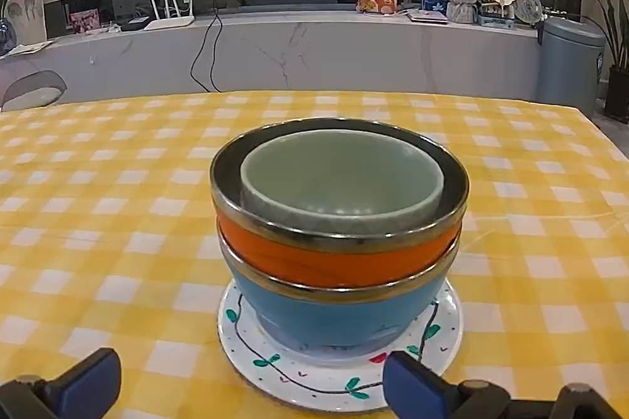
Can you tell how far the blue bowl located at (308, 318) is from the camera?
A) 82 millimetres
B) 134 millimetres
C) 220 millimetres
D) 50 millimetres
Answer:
C
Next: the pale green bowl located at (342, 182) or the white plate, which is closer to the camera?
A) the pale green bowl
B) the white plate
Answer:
A
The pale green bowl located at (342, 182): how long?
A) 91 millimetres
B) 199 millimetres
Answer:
A
